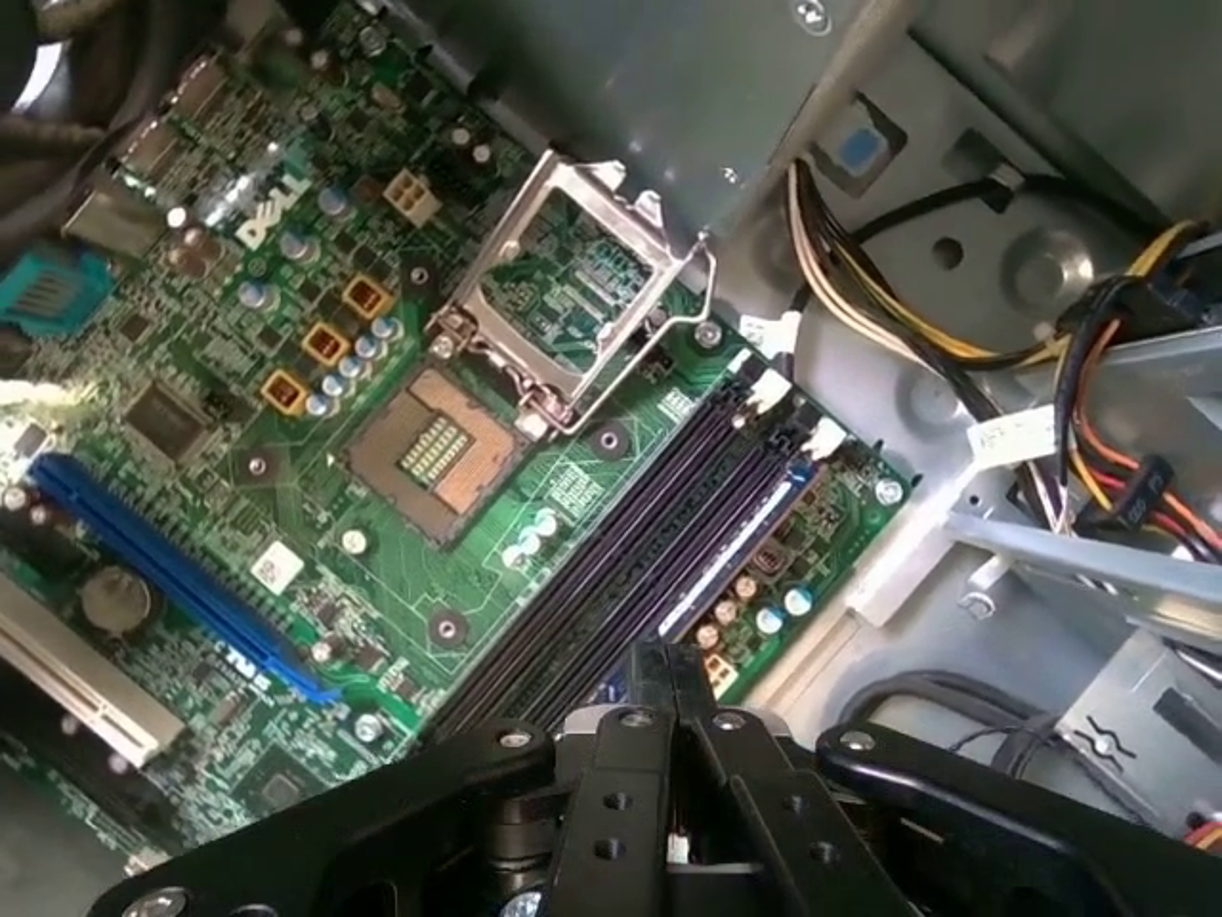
If this image had been mistakenly mirrored left-to-right, on which side of the ram would the open processor socket appear, left or right?
right

If the ram were turned to face toward the open processor socket, which way would it face in the image, left or right?
left

